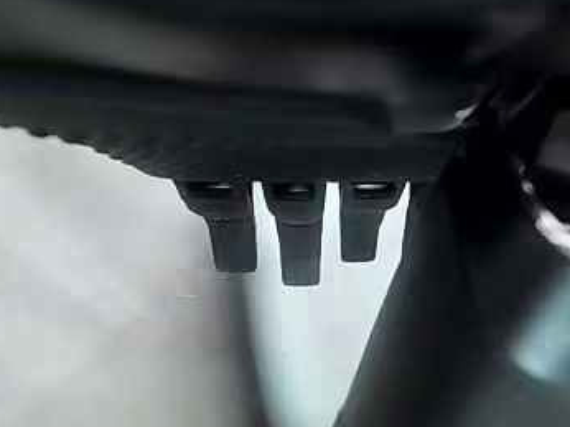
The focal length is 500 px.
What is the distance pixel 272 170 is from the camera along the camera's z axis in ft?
0.304

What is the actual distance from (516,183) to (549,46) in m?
0.015

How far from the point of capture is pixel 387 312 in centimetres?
7.8

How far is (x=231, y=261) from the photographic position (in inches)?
6.54

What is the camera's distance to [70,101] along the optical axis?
6.8 cm

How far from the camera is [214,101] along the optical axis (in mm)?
64

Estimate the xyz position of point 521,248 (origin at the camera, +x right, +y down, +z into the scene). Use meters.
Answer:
(0.027, 0.004, 0.054)

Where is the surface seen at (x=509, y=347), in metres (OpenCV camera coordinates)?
(0.026, 0.015, 0.054)

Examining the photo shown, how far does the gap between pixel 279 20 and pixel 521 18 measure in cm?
2.4

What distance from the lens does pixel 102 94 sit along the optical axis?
0.214 feet

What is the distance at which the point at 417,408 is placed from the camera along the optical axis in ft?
0.221

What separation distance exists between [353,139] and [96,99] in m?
0.033

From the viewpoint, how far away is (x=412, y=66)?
5.4cm

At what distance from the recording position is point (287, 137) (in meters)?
0.073

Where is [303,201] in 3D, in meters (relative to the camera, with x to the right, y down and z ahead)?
(0.005, -0.003, 0.131)

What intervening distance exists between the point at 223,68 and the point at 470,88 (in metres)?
0.028
